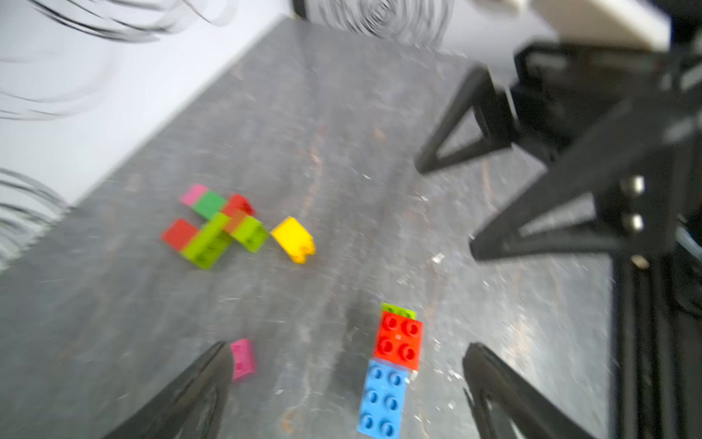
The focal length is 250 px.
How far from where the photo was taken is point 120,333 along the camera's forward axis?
0.295m

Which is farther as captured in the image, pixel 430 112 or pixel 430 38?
pixel 430 38

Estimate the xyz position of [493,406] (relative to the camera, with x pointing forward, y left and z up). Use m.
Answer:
(0.082, -0.046, -0.056)

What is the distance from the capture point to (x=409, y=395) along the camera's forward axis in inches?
10.00

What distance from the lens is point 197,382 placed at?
0.246 ft

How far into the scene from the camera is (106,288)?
0.320m

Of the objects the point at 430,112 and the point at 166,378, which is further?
the point at 430,112

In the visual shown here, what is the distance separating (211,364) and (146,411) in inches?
0.75

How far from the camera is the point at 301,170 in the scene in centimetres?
39.3

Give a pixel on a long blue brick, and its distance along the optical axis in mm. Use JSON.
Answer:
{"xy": [382, 401], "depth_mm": 204}

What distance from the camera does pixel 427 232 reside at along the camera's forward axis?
0.335 meters

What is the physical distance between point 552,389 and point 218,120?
0.583m

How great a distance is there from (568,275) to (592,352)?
3.01 inches

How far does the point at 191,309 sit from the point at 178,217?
0.439 feet

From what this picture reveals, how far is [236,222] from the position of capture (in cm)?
31.8

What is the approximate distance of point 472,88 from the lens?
18.1 cm

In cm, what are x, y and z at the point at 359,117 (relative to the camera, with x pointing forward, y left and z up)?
(43.9, -1.6, 16.6)

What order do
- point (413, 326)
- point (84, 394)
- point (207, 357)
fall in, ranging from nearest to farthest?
point (207, 357)
point (413, 326)
point (84, 394)
